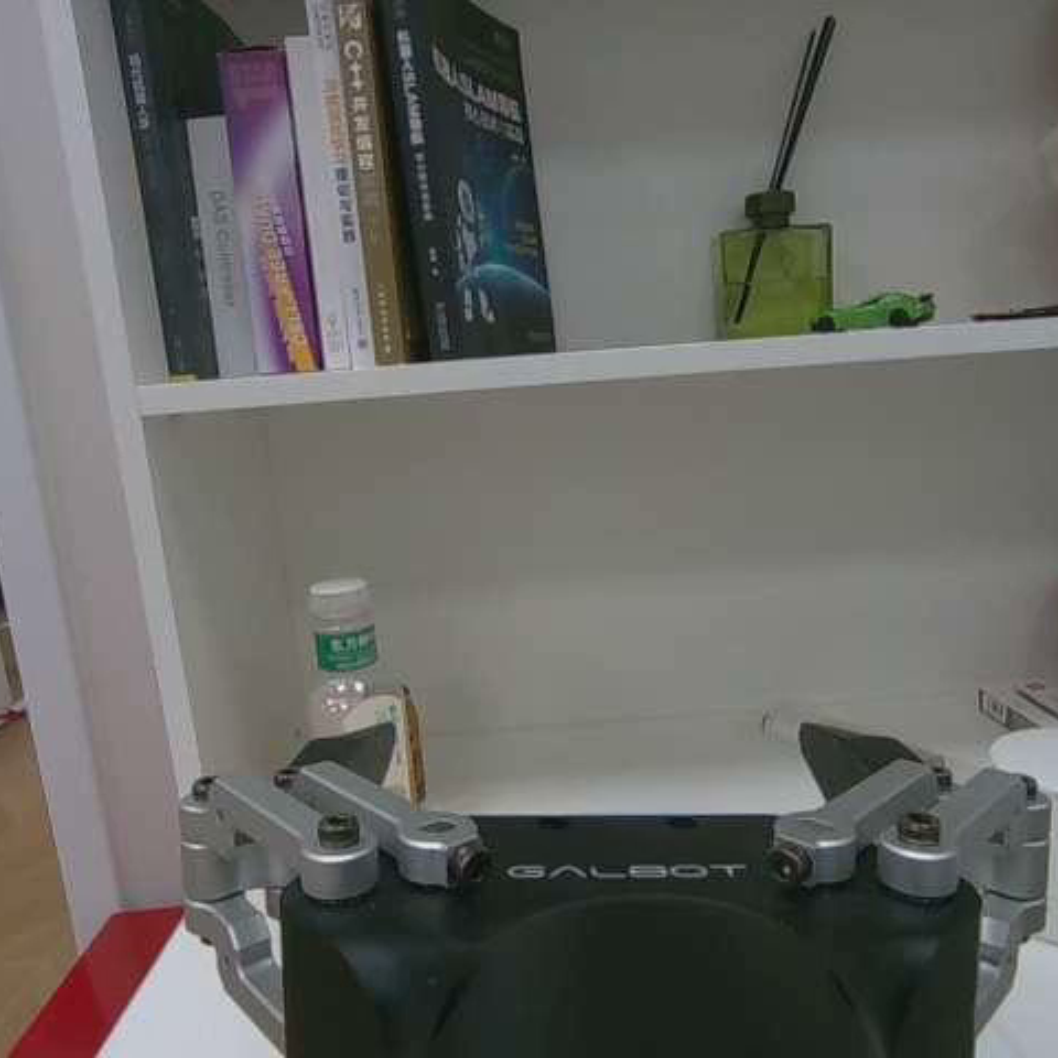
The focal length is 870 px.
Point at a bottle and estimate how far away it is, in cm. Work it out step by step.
Position in the image: (774, 270)
Endpoints: (717, 266), (831, 261)
Size in pixels = sqrt((831 - 717)^2 + (266 - 261)^2) = 114 px
Physical size: about 9.2 cm
Distance from the camera = focal length * physical size / size in pixels = 870 * 9.2 / 114 = 70.2 cm
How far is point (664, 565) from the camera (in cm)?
79.3
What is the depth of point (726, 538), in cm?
78.8
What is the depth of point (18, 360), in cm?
74.7
